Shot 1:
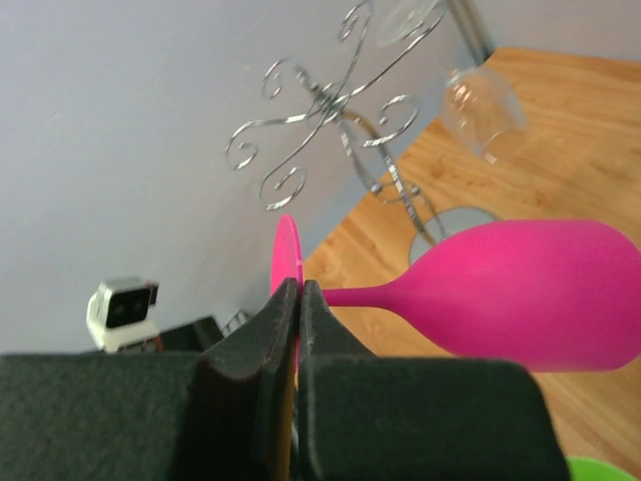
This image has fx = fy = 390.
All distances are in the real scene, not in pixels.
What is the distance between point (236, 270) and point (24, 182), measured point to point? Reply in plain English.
The distance from point (236, 270) to point (24, 182) is 0.378 m.
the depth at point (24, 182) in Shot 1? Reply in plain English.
The distance between the lens and point (24, 182) in Shot 1 is 0.562 m.
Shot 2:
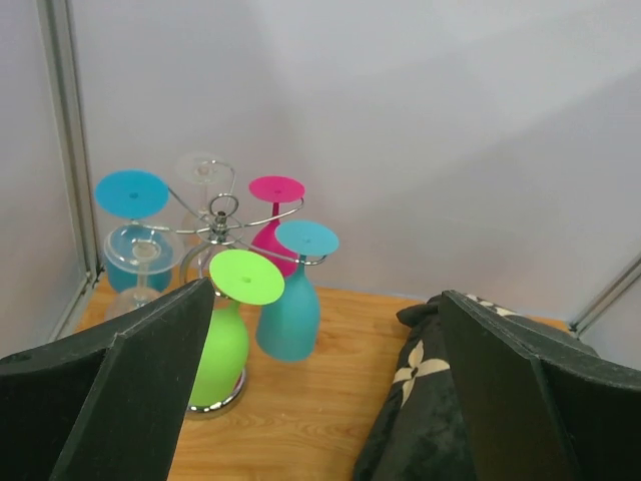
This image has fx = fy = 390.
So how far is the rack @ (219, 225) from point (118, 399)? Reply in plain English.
Straight-line distance, the rack @ (219, 225) to point (118, 399): 0.377 m.
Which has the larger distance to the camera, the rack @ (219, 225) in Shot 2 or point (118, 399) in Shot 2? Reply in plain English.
Of the rack @ (219, 225) in Shot 2 and point (118, 399) in Shot 2, the one sitting further away is the rack @ (219, 225) in Shot 2.
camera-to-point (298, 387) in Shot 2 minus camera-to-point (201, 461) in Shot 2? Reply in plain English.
From the camera, point (298, 387) in Shot 2 is more distant than point (201, 461) in Shot 2 by 0.129 m.
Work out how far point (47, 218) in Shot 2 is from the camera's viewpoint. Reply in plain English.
The z-distance from the camera to point (47, 218) in Shot 2 is 0.604 m.
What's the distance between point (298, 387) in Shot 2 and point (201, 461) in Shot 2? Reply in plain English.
distance from point (298, 387) in Shot 2 to point (201, 461) in Shot 2 is roughly 0.192 m
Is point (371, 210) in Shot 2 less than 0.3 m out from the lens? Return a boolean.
false
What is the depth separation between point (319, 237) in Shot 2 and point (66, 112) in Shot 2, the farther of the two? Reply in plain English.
The depth offset of point (66, 112) in Shot 2 relative to point (319, 237) in Shot 2 is 0.125 m.
